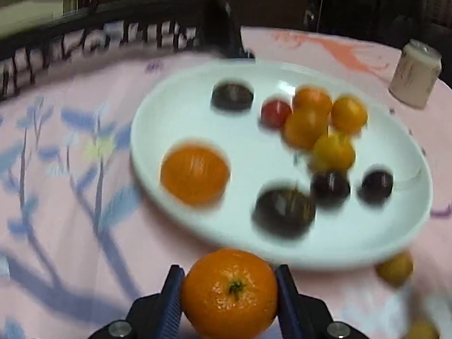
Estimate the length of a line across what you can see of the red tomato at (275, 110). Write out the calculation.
Physical span: about 3.0 cm
Endpoints: (267, 128), (281, 99)
Span in pixels = sqrt((281 - 267)^2 + (128 - 99)^2) = 32 px
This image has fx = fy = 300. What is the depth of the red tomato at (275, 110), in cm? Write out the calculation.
Depth = focal length * physical span / span in pixels = 300 * 3.0 / 32 = 28.1 cm
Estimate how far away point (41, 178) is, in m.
0.222
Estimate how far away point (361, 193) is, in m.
0.234
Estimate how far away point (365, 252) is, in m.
0.160
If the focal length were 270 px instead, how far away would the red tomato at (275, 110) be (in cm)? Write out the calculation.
Depth = focal length * physical span / span in pixels = 270 * 3.0 / 32 = 25.3 cm
